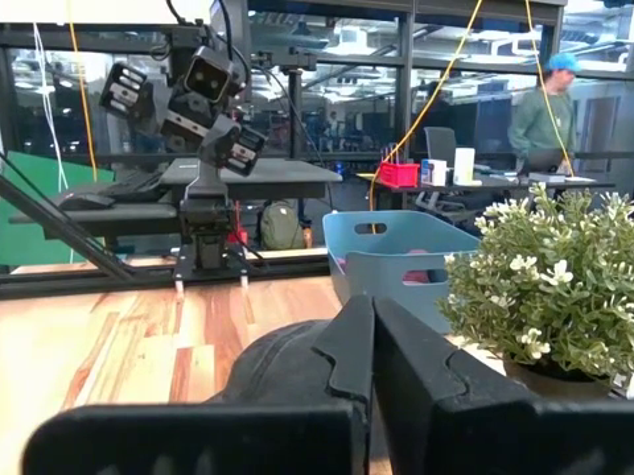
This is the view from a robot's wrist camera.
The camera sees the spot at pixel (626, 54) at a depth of 363.5 centimetres.
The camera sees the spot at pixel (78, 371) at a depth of 48.7 centimetres.
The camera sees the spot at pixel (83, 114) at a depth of 320.2 centimetres.
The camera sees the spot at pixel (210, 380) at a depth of 46.8 centimetres.
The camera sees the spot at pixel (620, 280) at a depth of 27.4 centimetres.
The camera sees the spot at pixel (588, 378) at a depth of 28.4 centimetres.
